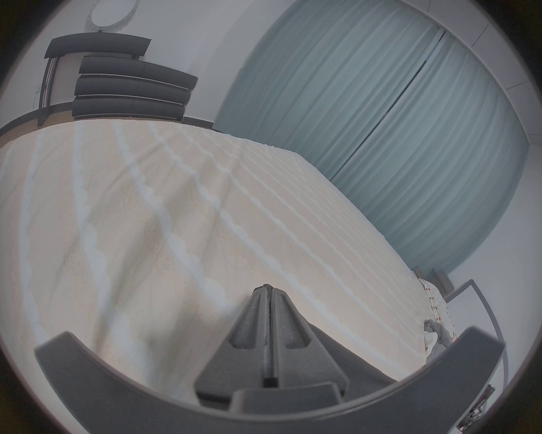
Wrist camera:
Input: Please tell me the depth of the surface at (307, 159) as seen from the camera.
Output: about 134.9 centimetres
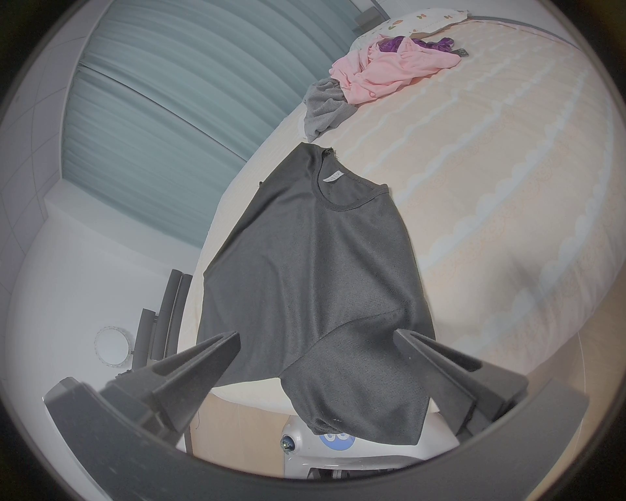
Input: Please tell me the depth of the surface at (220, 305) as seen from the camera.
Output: about 39.3 centimetres
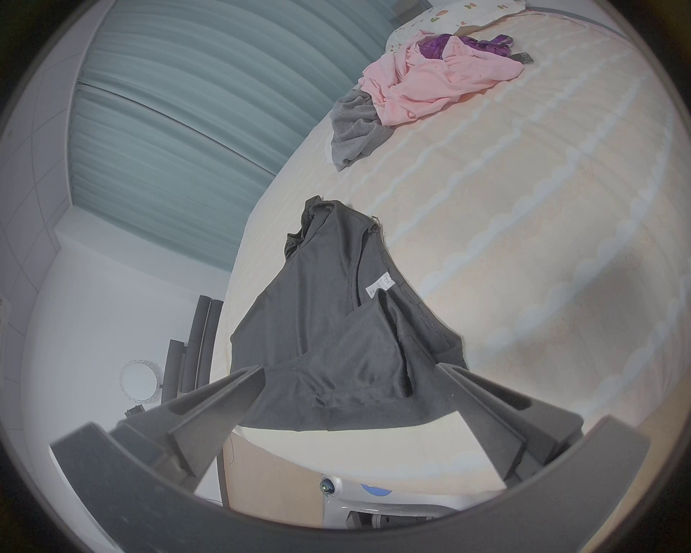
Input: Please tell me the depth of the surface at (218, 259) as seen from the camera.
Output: about 229.5 centimetres
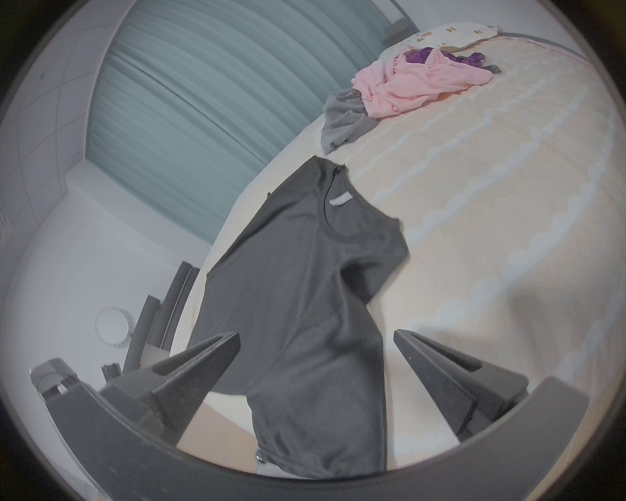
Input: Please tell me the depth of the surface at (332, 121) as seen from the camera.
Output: about 34.0 centimetres
